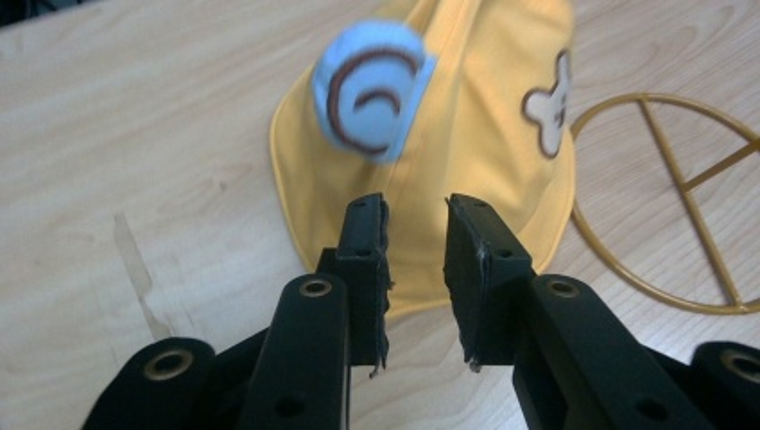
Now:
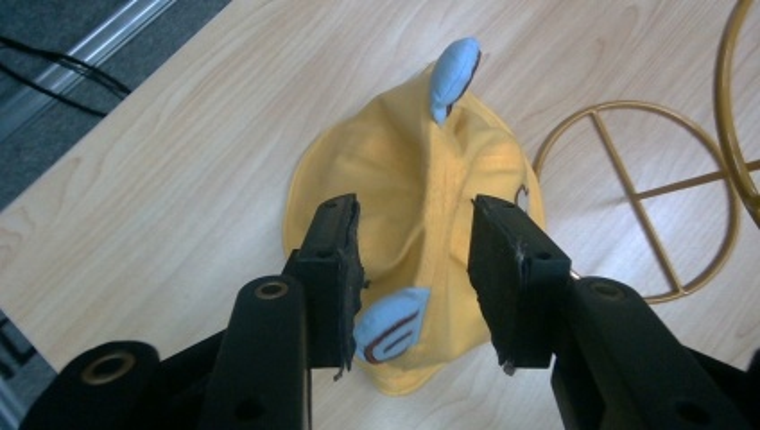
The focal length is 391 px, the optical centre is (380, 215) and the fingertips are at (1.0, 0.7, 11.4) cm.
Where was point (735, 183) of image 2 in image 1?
out of view
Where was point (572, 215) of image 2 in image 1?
[606, 190]
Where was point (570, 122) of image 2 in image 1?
[615, 102]
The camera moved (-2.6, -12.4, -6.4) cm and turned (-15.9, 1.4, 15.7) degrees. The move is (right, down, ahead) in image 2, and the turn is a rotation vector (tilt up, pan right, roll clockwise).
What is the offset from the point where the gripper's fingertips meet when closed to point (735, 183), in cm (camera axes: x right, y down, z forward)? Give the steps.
Same point in image 1: out of view, so can't triangulate
Estimated depth: about 12.3 cm
Right of the camera = (x - centre x) * depth / focal length = (735 - 380) * 12.3 / 391 = 11.2 cm
Down from the camera = (y - centre y) * depth / focal length = (183 - 215) * 12.3 / 391 = -1.0 cm
From the fingertips = (right, down, depth) - fingertips = (11.2, -1.0, 12.3) - (1.0, 0.7, 11.4) = (10.2, -1.7, 0.9) cm
Between the fingers? no
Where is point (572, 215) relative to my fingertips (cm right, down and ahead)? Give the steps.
Same point in image 1: (606, 190)
Lens distortion: small
Corrected for the turn = (606, 190) rotated by (15.9, -1.4, -15.7) degrees = (580, 13)
Shift in y = 13 - 215 = -202 px
Pixels from centre = 13 - 215 = -202 px
Depth = (focal length * move down - pixels from centre * move ahead) / shift = (391 * (-12.4) - (-202) * (-6.4)) / (-202) = (-4848.4 - 1292.8) / (-202) = -6141.2 / (-202) = 30.4 cm
Right of the camera: about 15.1 cm
Down from the camera: about 0.0 cm
From the fingertips = (right, down, depth) - fingertips = (15.1, 0.0, 30.4) - (1.0, 0.7, 11.4) = (14.1, -0.7, 19.0) cm
Between the fingers? no
